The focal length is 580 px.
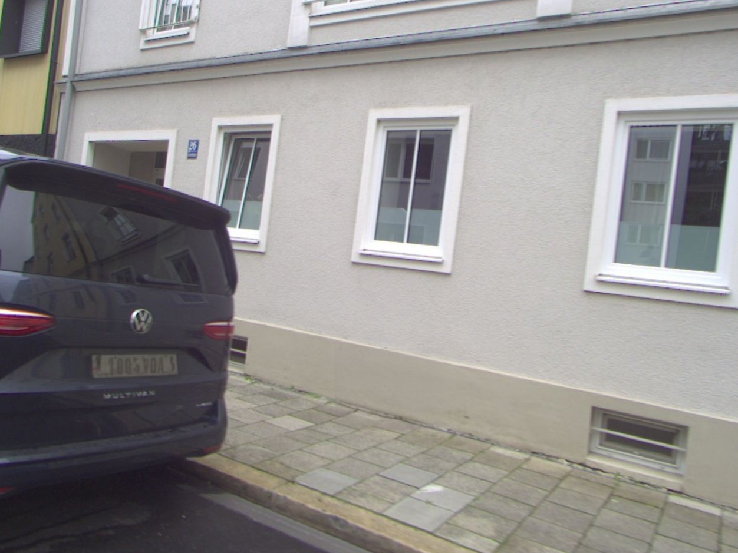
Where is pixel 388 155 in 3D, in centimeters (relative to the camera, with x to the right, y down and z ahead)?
(20, -124, 619)

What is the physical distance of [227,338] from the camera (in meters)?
3.80

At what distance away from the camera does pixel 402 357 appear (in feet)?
19.2

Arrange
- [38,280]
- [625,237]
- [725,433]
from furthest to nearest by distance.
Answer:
[625,237] → [725,433] → [38,280]

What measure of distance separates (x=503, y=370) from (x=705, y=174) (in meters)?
5.52

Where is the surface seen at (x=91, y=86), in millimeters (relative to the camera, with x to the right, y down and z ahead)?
(-4228, -2782, 8874)

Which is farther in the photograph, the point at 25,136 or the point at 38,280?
the point at 25,136

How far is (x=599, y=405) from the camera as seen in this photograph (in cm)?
485

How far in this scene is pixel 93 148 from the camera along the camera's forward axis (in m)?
8.92

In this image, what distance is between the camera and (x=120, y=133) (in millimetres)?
8452

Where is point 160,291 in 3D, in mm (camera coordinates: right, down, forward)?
(-1192, 83, 3320)

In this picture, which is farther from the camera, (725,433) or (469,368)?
(469,368)

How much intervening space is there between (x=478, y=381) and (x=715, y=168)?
5462 mm

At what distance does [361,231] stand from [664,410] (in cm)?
327

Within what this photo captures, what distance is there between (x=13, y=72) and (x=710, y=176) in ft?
37.8

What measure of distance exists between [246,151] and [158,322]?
511 cm

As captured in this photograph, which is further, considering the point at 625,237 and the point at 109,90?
the point at 109,90

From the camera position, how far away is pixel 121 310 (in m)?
2.99

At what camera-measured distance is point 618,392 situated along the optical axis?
15.8 ft

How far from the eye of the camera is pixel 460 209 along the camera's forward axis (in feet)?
18.5

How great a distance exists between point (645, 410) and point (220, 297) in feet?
11.3

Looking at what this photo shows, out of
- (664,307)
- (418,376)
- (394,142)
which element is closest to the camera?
(664,307)

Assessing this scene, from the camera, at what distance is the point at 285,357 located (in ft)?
21.8
